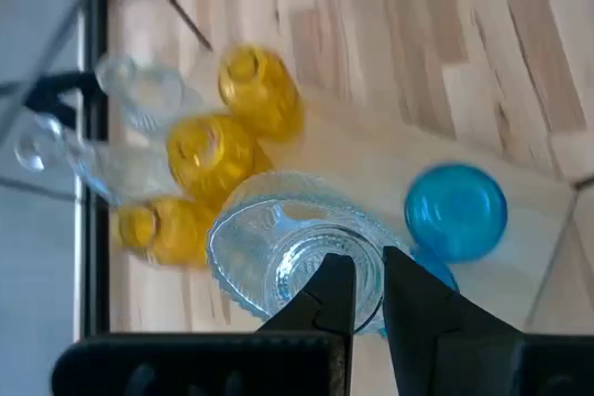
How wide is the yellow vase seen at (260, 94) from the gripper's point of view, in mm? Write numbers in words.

Fifty-eight millimetres.

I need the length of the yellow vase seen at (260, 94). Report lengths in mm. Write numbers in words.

Ninety-two millimetres.

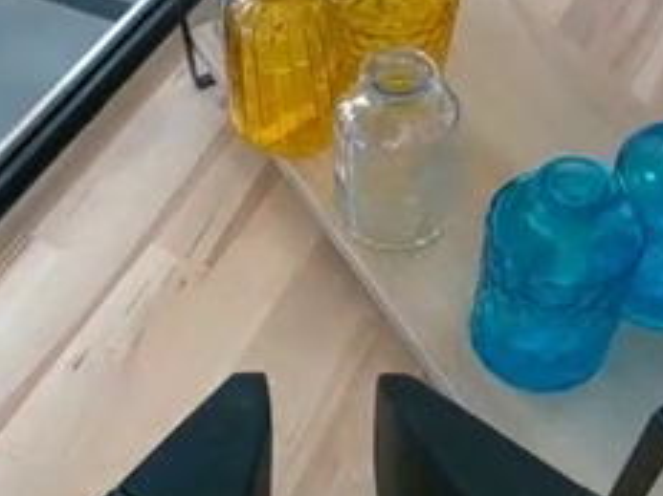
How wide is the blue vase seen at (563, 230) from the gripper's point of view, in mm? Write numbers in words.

Fifty-eight millimetres.

